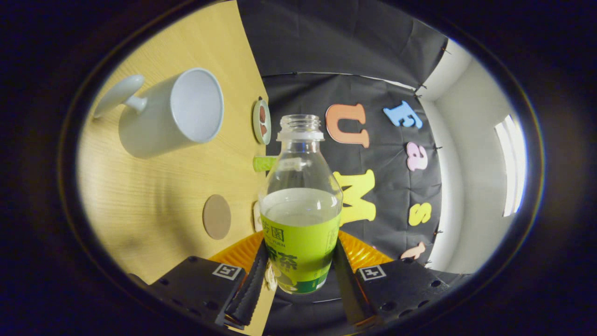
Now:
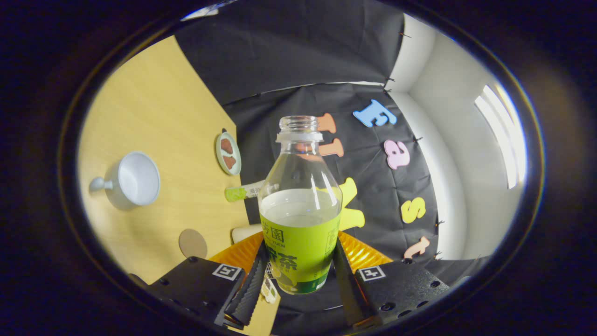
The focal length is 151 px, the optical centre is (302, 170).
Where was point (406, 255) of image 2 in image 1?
[403, 257]
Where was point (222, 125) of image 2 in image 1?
[259, 93]
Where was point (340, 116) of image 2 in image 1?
[371, 110]
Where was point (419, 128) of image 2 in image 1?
[440, 138]
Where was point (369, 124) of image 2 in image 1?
[397, 123]
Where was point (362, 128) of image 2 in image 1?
[389, 125]
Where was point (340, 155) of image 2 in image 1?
[365, 146]
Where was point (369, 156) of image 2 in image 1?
[391, 153]
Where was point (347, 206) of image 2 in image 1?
[361, 198]
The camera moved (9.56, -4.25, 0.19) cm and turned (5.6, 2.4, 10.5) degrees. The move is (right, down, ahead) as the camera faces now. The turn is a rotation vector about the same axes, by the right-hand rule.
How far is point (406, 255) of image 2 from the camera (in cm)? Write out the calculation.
Match in image 1: (403, 257)
Lens distortion: too large to triangulate
Depth ≈ 70.0 cm
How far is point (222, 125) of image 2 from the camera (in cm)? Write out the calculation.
Match in image 1: (259, 93)
Lens distortion: too large to triangulate
Depth ≈ 68.1 cm
